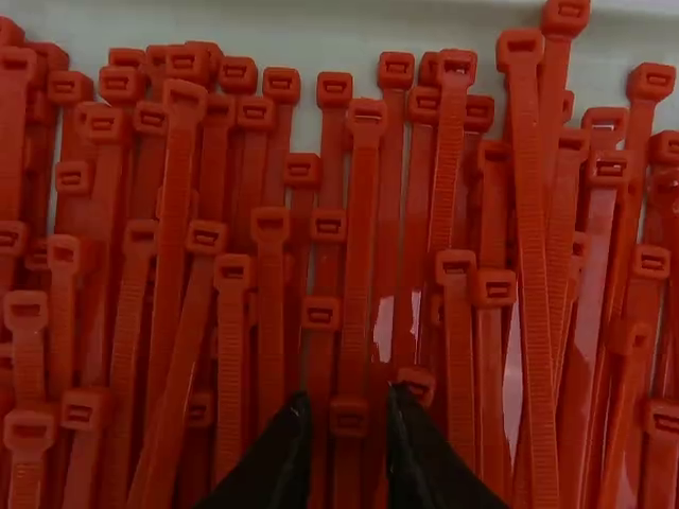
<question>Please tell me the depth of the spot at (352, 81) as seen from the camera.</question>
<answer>0.107 m.</answer>
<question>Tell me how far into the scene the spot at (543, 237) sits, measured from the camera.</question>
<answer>0.093 m.</answer>
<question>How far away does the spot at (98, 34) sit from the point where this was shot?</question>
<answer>0.109 m.</answer>
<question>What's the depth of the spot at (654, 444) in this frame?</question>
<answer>0.095 m.</answer>
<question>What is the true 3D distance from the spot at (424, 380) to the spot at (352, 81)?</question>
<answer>0.076 m.</answer>
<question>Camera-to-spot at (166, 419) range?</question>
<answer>0.091 m.</answer>
